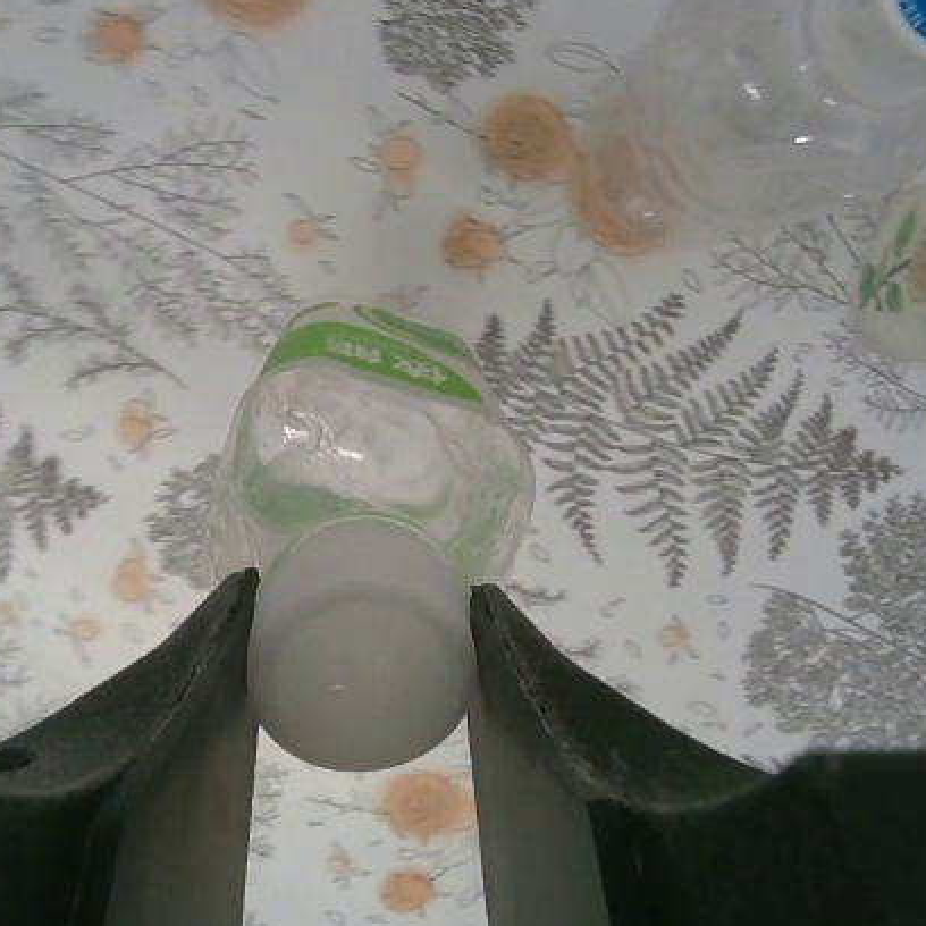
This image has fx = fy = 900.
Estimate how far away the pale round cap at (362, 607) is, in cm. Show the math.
True size ≈ 3.7 cm
Endpoints: (362, 518), (362, 770)
Apparent size = 770 - 518 = 252 px
Depth = focal length × true size / apparent size = 900 × 3.7 / 252 = 13.2 cm
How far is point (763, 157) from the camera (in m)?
0.197
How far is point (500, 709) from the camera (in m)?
0.106
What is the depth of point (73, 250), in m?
0.315
